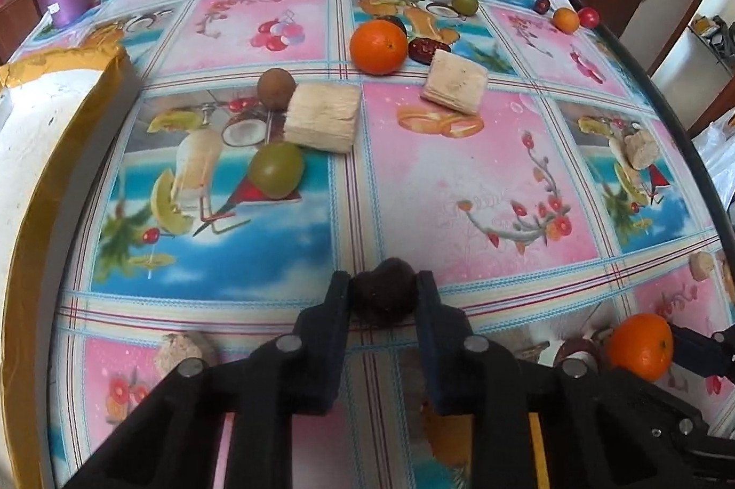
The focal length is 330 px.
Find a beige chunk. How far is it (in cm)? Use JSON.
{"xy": [455, 83], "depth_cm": 17.2}
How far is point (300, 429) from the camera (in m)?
0.098
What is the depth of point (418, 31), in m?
0.238
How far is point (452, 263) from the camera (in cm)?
14.2
